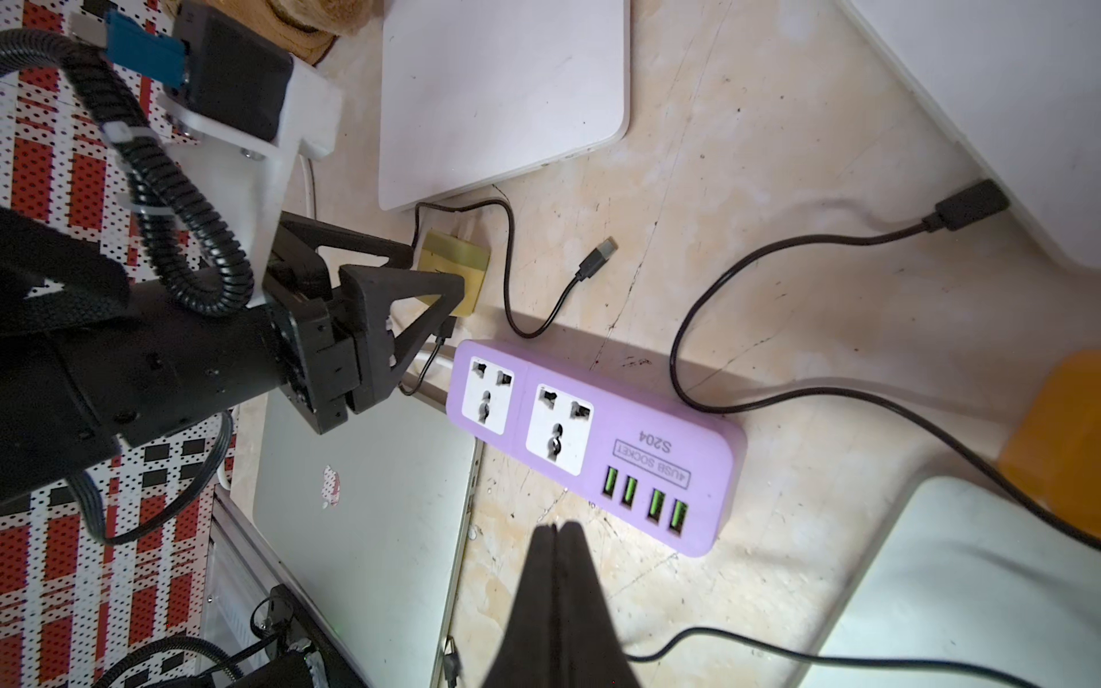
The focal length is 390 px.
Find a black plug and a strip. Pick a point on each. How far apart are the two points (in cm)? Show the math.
Black plug: pixel (971, 208), depth ≈ 12.8 cm
Strip: pixel (595, 440), depth ≈ 17.8 cm
Offset in the image plane ≈ 14.6 cm
Depth offset = 17.8 − 12.8 = 5.0 cm
Distance = √(offset in the image plane² + depth offset²) = √(14.6² + 5.0²) = 15.4 cm
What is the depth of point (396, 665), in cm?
28.2
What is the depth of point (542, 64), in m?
0.222
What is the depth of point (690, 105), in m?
0.190
